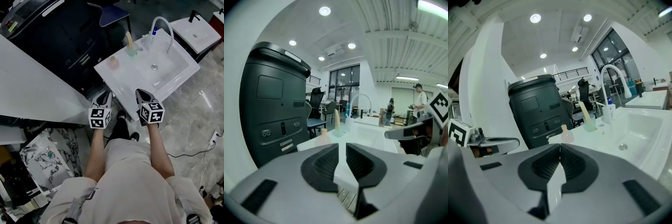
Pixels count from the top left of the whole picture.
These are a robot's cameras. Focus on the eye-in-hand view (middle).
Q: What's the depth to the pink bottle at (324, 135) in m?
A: The camera is 0.33 m from the pink bottle at (324, 135).
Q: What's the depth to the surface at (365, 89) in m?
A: The camera is 4.15 m from the surface at (365, 89).
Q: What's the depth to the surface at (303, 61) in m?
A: The camera is 0.37 m from the surface at (303, 61).
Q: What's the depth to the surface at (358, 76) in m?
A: The camera is 4.48 m from the surface at (358, 76).
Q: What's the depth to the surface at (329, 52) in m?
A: The camera is 3.79 m from the surface at (329, 52).
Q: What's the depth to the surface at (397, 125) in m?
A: The camera is 3.03 m from the surface at (397, 125).
